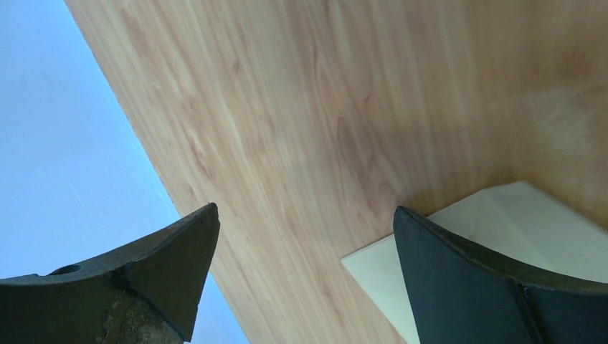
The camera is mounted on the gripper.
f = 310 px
How far left or right of the fingertips is the envelope (cm)? A rough figure will do. Answer: 8 cm right
